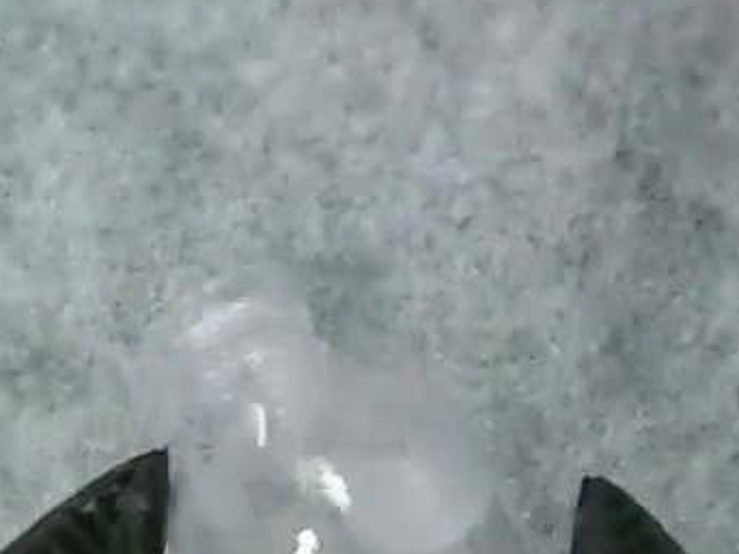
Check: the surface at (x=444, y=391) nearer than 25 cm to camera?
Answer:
yes
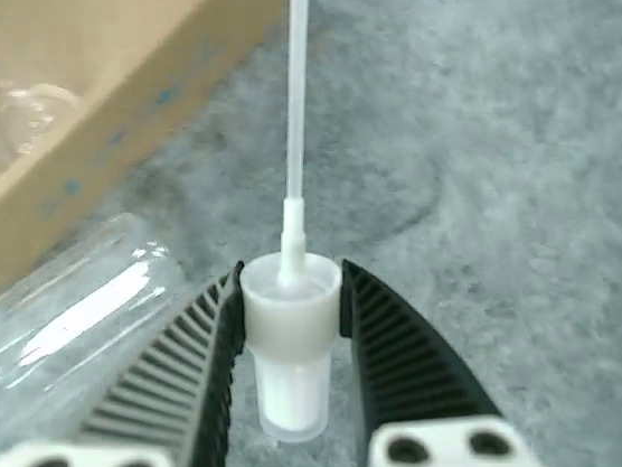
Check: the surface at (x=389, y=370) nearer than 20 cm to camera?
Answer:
yes
